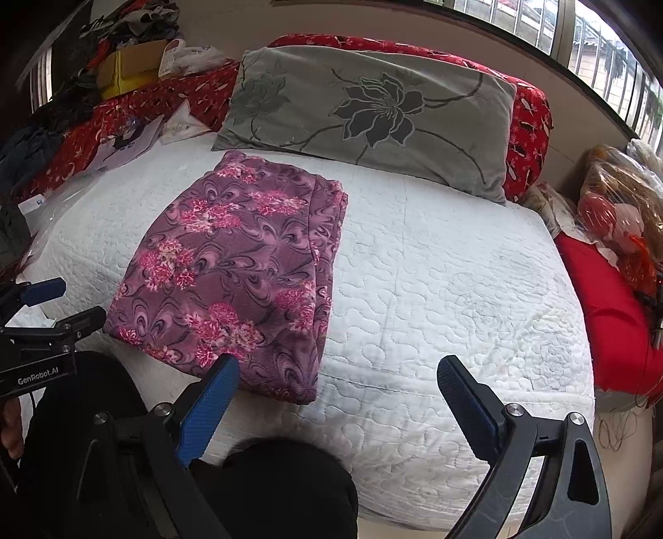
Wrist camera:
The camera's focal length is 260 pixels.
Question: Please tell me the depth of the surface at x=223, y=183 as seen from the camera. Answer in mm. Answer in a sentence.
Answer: I'd say 279 millimeters.

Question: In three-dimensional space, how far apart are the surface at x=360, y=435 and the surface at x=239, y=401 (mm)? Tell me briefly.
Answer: Just about 113 millimeters.

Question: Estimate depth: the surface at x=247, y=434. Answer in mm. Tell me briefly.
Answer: About 206 millimeters from the camera.

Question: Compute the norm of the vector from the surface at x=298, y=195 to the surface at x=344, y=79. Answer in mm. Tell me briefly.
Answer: Roughly 318 millimeters in a straight line.

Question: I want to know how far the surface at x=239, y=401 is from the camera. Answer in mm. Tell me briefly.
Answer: Looks like 204 millimeters.

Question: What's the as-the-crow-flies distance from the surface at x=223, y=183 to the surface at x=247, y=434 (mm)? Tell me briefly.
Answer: About 287 millimeters.

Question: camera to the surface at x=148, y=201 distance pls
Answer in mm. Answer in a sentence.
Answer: The depth is 320 millimeters.

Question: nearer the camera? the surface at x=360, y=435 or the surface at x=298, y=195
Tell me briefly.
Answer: Should be the surface at x=360, y=435.

